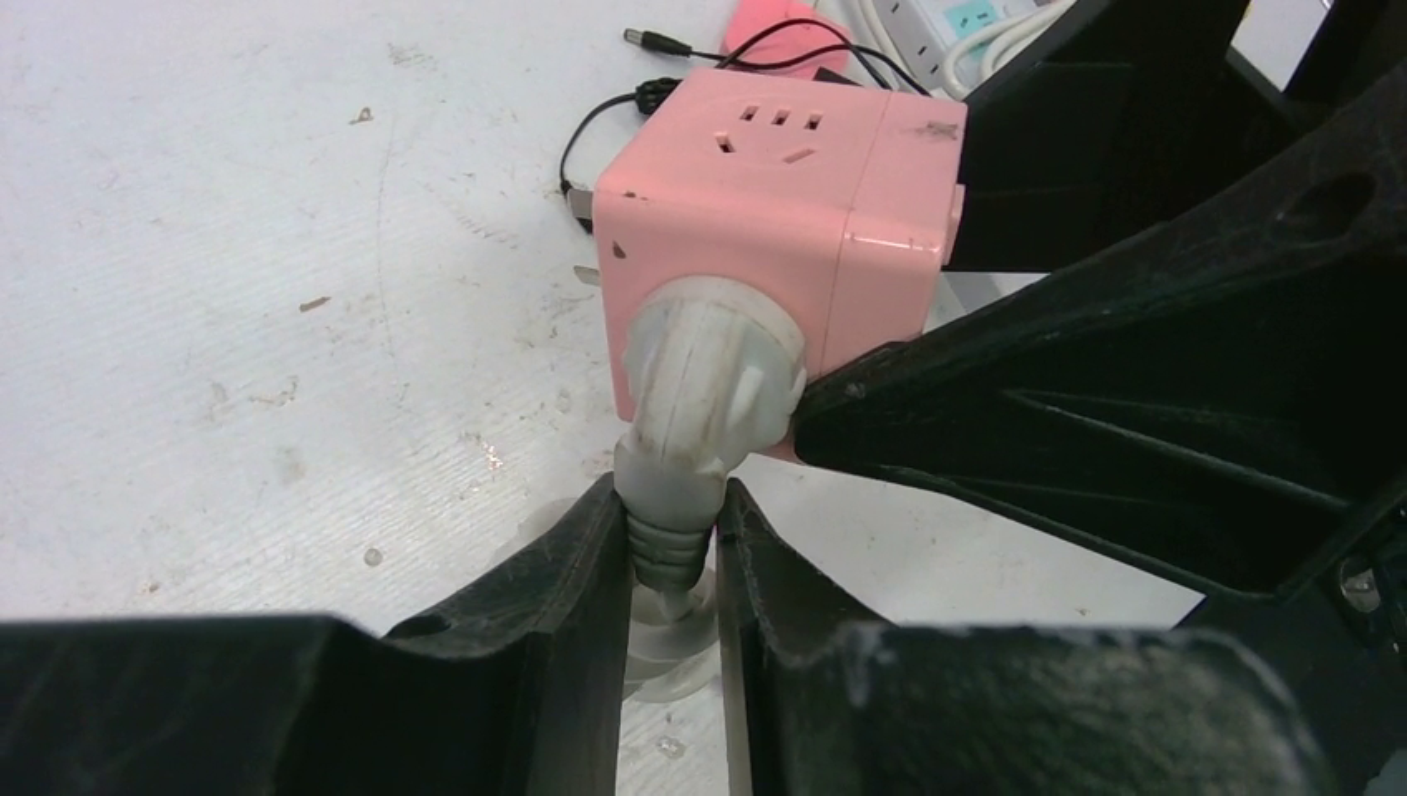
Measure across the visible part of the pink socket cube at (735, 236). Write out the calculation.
True size: about 6.0 cm
Edges: (598, 253), (959, 209)
Size in pixels = sqrt((959 - 598)^2 + (253 - 209)^2) = 364 px
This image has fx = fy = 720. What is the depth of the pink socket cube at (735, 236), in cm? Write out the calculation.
Depth = focal length * true size / size in pixels = 720 * 6.0 / 364 = 11.9 cm
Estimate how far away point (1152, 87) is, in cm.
14.7
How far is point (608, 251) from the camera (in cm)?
12.4
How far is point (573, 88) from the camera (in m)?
0.356
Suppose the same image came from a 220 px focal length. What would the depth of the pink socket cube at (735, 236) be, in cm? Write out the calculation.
Depth = focal length * true size / size in pixels = 220 * 6.0 / 364 = 3.6 cm
